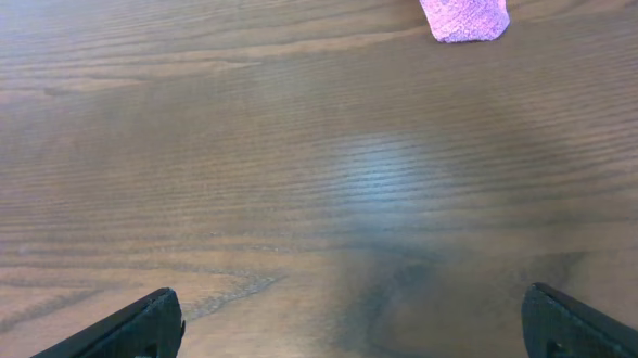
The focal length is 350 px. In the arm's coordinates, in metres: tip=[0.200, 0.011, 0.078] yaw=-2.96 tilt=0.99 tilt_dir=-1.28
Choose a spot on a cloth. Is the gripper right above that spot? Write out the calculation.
Cloth: pixel (467, 14)
Where the gripper would land: (374, 352)
Gap right in the picture ≈ 0.076 m
Gap up in the picture ≈ 0.216 m
Picture right, in the arm's axes = (cos(yaw), sin(yaw)) = (cos(-2.96), sin(-2.96)) = (-0.984, -0.181)
Picture up, in the arm's axes = (-sin(yaw), cos(yaw)) = (0.181, -0.984)
Move = gap right × picture right + gap up × picture up = 0.076 × (-0.984, -0.181) + 0.216 × (0.181, -0.984) = (-0.036, -0.226) m
Target = tip + move = (0.200, 0.011) + (-0.036, -0.226) = (0.164, -0.215) m
Distance to move = √((-0.036)² + (-0.226)²) = 0.229 m
Lined up (within 0.02 m)? 0.229 ≥ 0.02, so no
